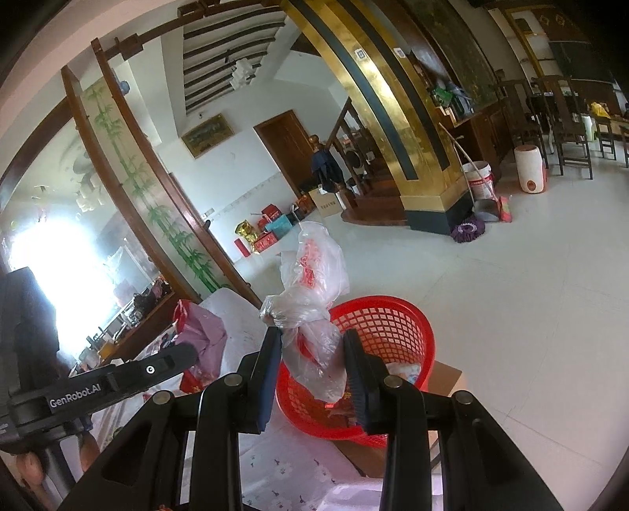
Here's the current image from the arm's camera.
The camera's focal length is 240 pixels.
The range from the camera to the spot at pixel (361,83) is 134.0 centimeters.
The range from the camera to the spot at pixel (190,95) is 278.5 centimeters.
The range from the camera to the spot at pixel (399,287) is 159.1 centimeters.
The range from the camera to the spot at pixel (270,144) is 443.2 centimeters.
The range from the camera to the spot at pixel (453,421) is 6.1 centimeters.
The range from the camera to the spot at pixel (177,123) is 315.4 centimeters.
